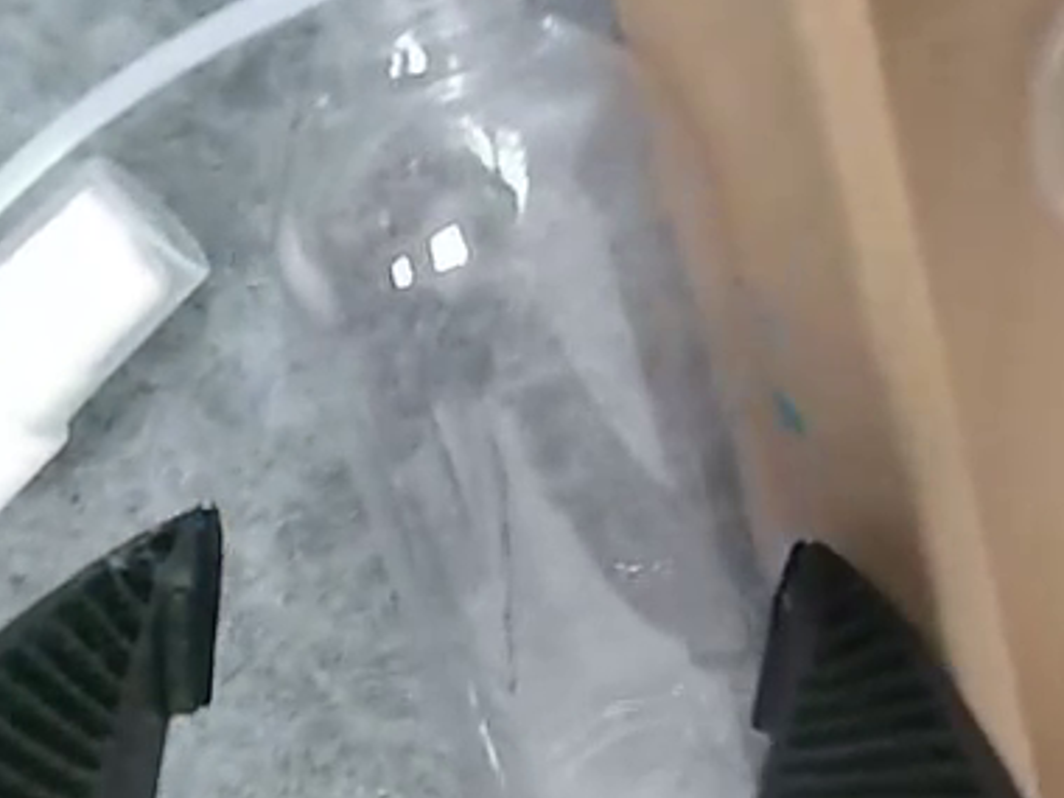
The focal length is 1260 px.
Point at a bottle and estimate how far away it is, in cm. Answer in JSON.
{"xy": [471, 247], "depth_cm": 15.0}
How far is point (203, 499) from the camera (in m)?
0.156
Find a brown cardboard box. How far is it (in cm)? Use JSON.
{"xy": [975, 326], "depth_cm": 16.1}
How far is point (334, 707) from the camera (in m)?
0.166
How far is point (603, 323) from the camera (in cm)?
15.4
